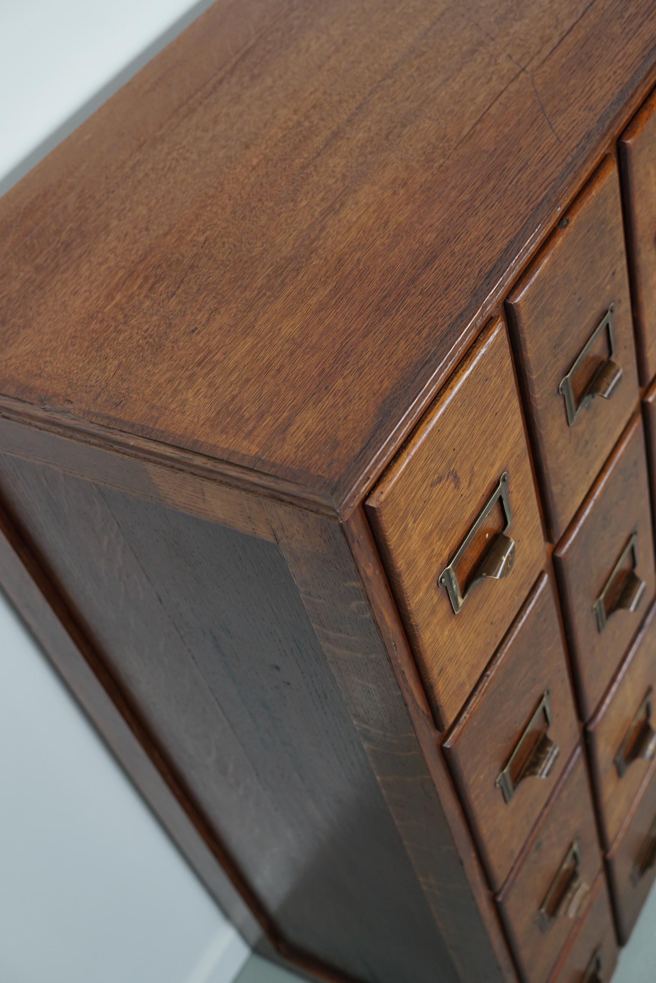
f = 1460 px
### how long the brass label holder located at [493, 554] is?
8.0 centimetres.

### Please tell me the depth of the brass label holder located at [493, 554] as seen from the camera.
77.6 centimetres.

